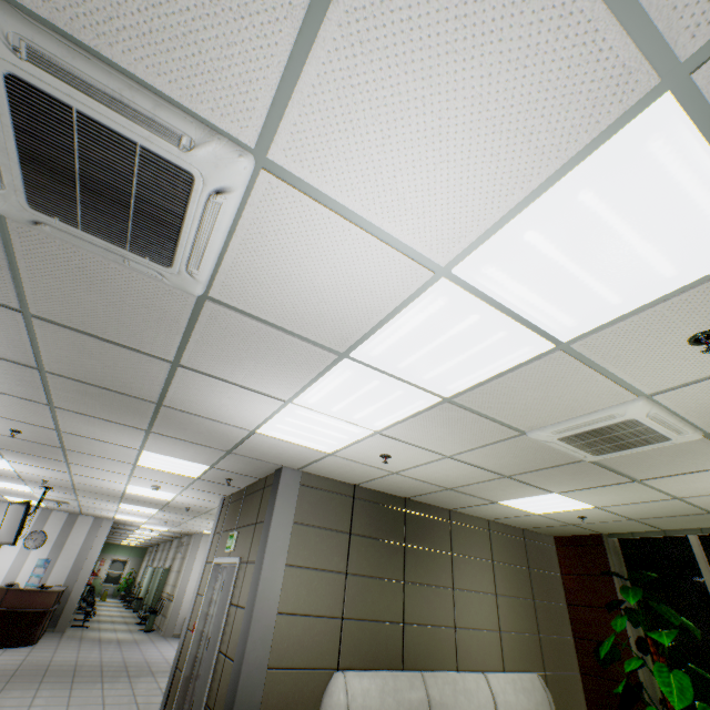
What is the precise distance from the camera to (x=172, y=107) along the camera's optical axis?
1.29 metres

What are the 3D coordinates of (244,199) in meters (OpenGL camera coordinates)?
(-0.50, 0.70, -1.59)

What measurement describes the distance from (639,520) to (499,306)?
6040 millimetres

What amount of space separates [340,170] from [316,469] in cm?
435

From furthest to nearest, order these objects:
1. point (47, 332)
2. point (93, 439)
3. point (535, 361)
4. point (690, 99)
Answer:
point (93, 439), point (47, 332), point (535, 361), point (690, 99)

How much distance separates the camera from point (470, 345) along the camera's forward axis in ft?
7.56

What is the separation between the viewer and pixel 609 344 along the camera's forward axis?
7.09ft

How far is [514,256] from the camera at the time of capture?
1.70 meters

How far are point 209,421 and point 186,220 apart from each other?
2.73m

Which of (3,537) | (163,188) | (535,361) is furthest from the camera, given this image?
(3,537)

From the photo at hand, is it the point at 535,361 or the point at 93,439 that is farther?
the point at 93,439

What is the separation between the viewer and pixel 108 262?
199 cm

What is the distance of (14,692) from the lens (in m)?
5.87

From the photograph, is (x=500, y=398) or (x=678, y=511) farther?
(x=678, y=511)

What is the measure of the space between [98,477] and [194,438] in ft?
13.8

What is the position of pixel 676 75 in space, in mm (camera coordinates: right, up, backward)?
(992, 862, -1097)

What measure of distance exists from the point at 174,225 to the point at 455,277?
4.59 feet

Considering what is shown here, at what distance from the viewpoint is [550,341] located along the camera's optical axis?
87.0 inches

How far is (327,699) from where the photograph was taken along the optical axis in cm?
405

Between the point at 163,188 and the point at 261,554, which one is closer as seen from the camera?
the point at 163,188

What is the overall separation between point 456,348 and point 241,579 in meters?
4.58

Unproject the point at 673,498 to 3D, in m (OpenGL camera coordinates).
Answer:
(4.13, -1.86, -4.59)

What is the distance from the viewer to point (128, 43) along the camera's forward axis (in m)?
1.15
